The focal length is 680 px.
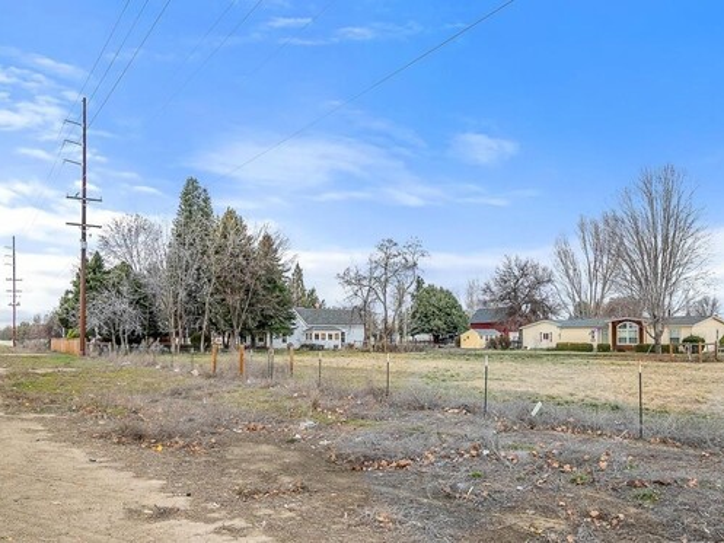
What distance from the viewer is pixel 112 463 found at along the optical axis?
9.15 metres

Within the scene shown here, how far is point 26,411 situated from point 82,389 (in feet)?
15.8

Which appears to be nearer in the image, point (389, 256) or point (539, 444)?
point (539, 444)

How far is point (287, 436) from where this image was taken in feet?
38.0

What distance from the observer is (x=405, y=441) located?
32.9 ft

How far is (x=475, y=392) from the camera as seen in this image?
1872cm

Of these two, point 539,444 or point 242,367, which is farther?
point 242,367

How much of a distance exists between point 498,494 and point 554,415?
522 cm

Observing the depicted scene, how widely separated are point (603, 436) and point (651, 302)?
45647 mm

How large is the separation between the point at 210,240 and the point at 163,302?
6086mm

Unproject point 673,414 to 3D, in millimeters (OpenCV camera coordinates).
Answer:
(6293, 2885, 13703)

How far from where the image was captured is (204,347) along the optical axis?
58.2m

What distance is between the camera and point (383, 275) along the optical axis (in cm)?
7278

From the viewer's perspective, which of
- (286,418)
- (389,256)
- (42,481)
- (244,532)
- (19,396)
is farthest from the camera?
(389,256)

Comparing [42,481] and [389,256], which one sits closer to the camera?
[42,481]

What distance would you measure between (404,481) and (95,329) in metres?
52.3

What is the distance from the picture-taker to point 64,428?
1236 centimetres

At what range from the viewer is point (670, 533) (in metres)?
5.87

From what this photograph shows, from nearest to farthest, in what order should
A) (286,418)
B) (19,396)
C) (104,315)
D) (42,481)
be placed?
(42,481), (286,418), (19,396), (104,315)

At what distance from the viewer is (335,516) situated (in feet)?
21.6

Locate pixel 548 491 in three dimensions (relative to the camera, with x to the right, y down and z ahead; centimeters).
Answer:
(201, 237, 729)

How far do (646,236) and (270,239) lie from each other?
100ft

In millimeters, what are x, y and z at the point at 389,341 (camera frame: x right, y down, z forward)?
(3102, 7871, 75971)
